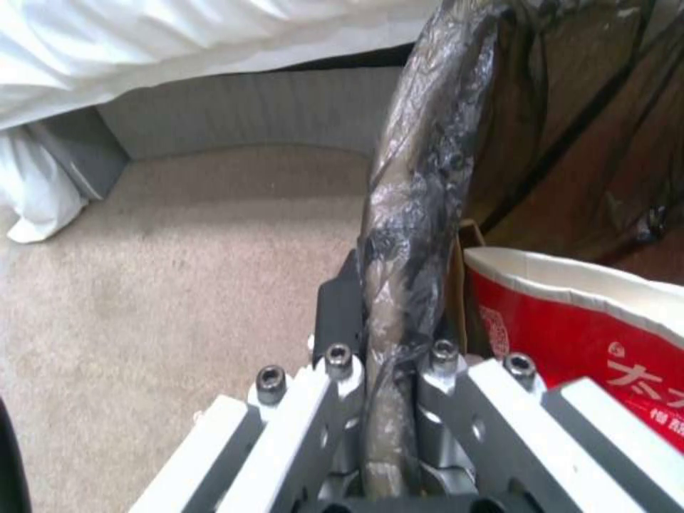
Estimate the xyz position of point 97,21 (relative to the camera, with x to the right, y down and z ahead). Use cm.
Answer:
(-31.9, -23.4, 45.3)

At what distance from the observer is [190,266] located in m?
0.662

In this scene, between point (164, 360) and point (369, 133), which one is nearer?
point (164, 360)

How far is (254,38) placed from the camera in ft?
1.533

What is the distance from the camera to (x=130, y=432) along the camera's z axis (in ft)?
1.750

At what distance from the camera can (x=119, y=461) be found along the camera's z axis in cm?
51.6

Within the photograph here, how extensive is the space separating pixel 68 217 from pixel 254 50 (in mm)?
538

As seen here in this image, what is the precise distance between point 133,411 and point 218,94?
0.462m

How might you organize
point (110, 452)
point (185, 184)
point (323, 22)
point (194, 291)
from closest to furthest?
point (323, 22) → point (110, 452) → point (194, 291) → point (185, 184)

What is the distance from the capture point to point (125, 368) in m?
0.582

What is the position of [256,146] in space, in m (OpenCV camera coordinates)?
(-0.190, -0.190, 0.787)

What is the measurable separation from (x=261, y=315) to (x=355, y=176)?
0.282 meters

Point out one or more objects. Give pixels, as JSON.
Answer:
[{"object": "cup", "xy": [592, 321]}]

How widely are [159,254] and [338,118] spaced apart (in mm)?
405

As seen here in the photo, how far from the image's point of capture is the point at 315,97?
672 millimetres

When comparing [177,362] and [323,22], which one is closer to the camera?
[323,22]

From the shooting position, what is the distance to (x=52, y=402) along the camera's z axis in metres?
0.567

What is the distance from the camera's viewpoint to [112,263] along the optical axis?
0.685m
